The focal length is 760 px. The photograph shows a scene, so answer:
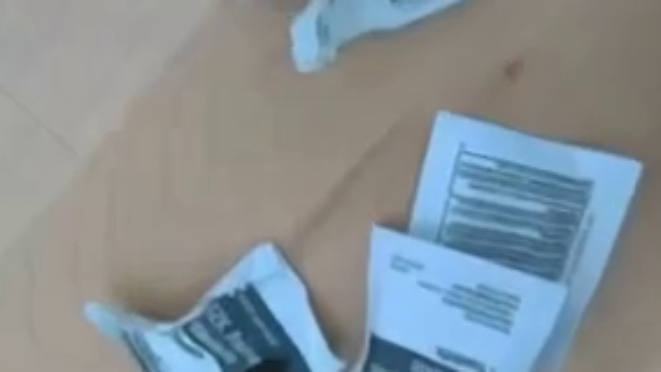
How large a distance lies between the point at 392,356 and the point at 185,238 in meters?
0.057

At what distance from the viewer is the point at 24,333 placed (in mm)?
195

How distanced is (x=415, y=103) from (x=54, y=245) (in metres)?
0.093

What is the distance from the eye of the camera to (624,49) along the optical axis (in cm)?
16.9

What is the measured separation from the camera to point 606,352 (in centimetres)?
18.5

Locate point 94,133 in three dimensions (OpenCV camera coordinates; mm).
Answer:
(-53, -12, 182)

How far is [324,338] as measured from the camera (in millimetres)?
189

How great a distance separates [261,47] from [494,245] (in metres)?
0.070

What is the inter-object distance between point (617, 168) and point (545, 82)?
2.7cm

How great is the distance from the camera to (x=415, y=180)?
0.179 meters

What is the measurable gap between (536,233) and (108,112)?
0.338 ft

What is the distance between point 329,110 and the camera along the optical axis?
17.7cm

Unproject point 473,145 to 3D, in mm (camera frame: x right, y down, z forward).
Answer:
(34, -9, 175)

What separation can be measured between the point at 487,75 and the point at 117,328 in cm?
10.6

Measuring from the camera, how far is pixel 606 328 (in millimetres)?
184

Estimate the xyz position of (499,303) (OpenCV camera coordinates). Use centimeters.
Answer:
(3.8, 2.6, 16.5)

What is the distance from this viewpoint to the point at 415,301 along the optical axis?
6.79 inches

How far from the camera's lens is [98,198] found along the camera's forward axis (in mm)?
185
